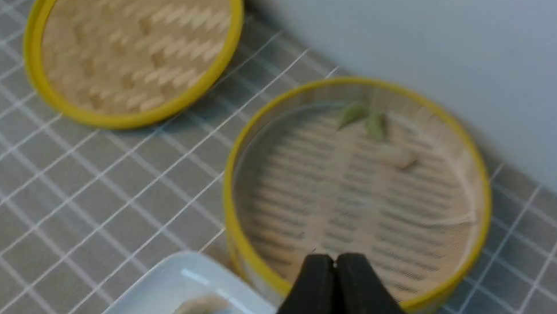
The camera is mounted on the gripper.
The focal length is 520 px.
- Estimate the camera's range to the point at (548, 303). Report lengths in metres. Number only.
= 0.512
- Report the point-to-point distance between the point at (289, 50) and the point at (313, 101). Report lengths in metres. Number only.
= 0.129
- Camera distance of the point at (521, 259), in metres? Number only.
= 0.538
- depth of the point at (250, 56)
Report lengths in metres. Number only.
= 0.687
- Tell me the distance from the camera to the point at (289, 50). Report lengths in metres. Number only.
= 0.696
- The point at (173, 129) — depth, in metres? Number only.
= 0.618
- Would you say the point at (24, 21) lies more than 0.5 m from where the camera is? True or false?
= true
